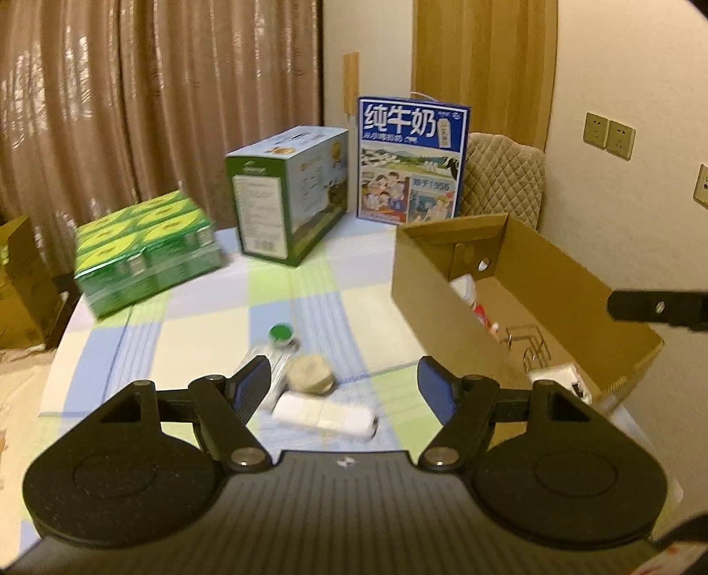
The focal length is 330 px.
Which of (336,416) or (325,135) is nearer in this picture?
(336,416)

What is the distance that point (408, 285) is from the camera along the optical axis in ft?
1.478

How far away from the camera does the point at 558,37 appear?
2.076 feet

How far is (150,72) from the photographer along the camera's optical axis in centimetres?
100.2

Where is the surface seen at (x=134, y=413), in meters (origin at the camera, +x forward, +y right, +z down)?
(0.075, -0.061, 0.038)

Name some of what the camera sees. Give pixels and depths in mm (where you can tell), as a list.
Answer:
- green shrink-wrapped pack (141,252): 469 mm
- open cardboard box (436,283): 367 mm
- green-capped bottle (280,334): 418 mm
- wire rack (527,340)
- blue milk carton box (411,159): 634 mm

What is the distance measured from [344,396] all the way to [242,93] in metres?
1.340

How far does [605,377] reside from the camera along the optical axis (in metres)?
0.338

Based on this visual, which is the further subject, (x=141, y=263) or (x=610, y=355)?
(x=141, y=263)

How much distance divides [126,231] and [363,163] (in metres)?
0.502

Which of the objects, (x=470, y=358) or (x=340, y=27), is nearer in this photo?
(x=470, y=358)

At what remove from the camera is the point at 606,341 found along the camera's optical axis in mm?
335

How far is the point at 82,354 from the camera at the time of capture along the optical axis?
39.6 cm

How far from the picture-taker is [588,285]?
1.177 feet

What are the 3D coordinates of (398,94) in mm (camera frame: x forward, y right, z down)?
(719, 129, -461)

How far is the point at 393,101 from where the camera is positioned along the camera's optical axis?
578 millimetres

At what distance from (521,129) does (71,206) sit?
6.215ft

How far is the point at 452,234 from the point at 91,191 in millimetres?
1582
